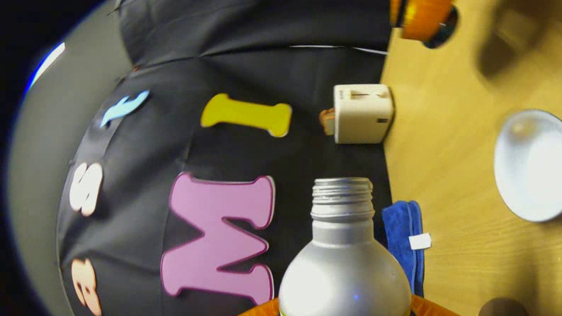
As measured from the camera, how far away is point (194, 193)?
0.605 metres

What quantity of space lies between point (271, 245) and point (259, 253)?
0.132 feet

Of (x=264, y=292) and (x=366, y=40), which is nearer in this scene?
(x=264, y=292)

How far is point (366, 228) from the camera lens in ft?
0.282

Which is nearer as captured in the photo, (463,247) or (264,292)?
(463,247)

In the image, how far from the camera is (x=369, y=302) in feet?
0.212

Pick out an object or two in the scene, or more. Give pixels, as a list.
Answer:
- capless water bottle (345, 300)

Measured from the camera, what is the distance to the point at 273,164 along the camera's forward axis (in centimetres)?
63.9

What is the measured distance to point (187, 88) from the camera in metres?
0.705

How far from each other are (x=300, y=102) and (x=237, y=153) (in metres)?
0.246

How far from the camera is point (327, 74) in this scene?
0.633m

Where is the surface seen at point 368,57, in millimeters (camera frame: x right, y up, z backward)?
(246, 374, -615)

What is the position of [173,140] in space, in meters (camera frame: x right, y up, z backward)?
(-0.368, 0.077, -0.711)

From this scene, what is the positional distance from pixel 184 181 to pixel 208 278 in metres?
0.314

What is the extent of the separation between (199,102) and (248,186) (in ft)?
1.182

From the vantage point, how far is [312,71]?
2.105 feet

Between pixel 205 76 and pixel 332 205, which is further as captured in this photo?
pixel 205 76

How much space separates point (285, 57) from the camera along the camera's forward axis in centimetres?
65.5
